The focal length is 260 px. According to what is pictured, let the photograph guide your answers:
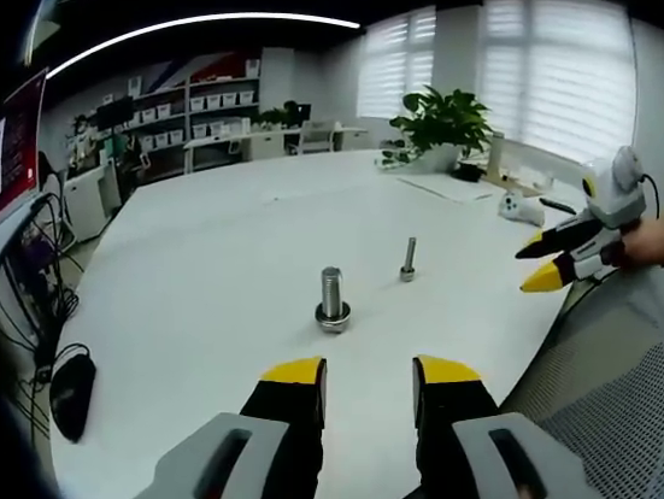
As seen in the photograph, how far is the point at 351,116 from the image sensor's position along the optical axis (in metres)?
4.205

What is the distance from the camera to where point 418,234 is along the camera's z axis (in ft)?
1.476

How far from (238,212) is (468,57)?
314.9 cm

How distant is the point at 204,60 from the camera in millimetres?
3754

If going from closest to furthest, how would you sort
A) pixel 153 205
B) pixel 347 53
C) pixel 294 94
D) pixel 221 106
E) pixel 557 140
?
pixel 153 205, pixel 557 140, pixel 347 53, pixel 221 106, pixel 294 94

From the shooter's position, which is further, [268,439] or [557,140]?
[557,140]

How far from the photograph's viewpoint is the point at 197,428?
0.153 meters

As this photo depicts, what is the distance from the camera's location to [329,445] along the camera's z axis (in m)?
0.152

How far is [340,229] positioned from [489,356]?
1.075ft

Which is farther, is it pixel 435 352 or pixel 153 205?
pixel 153 205

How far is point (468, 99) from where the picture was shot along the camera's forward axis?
2.638ft

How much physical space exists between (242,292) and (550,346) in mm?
381

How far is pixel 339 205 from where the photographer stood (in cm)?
57.5

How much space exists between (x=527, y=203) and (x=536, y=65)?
2.385 metres

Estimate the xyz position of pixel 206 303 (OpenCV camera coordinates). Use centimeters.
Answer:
(-16.0, 6.7, 29.1)

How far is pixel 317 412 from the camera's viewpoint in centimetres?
7.4

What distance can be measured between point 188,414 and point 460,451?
0.723 feet

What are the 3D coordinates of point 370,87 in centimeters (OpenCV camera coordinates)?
(56.0, -268.9, 359.6)

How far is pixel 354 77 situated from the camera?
3.888m

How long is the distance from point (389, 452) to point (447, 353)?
0.387ft

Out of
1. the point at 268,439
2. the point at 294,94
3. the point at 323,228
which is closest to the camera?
the point at 268,439

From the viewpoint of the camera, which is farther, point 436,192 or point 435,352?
point 436,192

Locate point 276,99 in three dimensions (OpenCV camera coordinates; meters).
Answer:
(-1.262, -3.130, 4.651)
